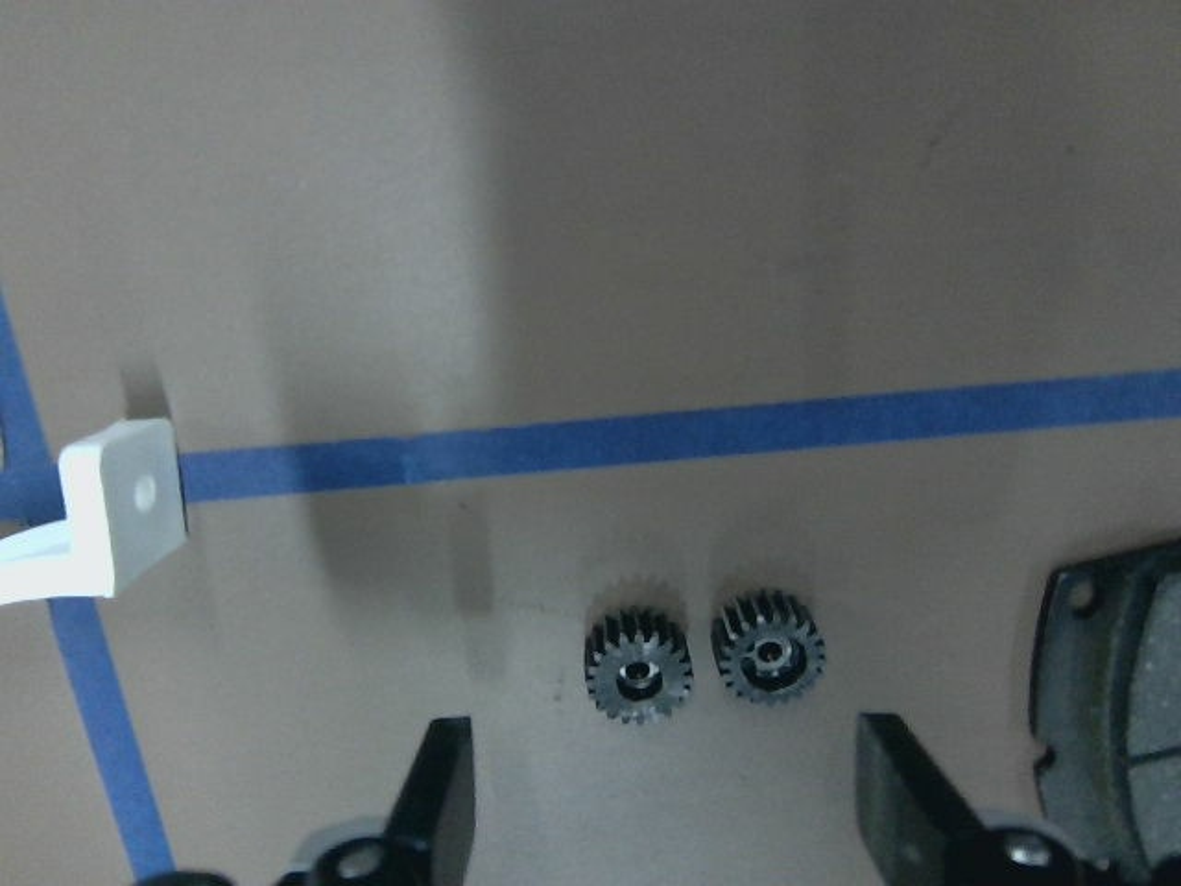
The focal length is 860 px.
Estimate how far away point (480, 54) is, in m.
0.14
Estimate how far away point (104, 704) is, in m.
0.18
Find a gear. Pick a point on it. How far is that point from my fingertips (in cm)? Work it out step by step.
Where the fingertips would meet: pixel (661, 753), depth ~ 16.0 cm
Gear: pixel (637, 656), depth ~ 17.0 cm
Forward = object depth - fingertip depth = 17.0 - 16.0 = 1.0 cm
Right of the fingertips ~ -0.4 cm
Down from the fingertips ~ -1.6 cm
Total distance = sqrt(forward**2 + right**2 + down**2) = sqrt(1.0**2 + (-0.4)**2 + (-1.6)**2) = 1.9 cm
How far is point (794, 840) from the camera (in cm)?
19.8
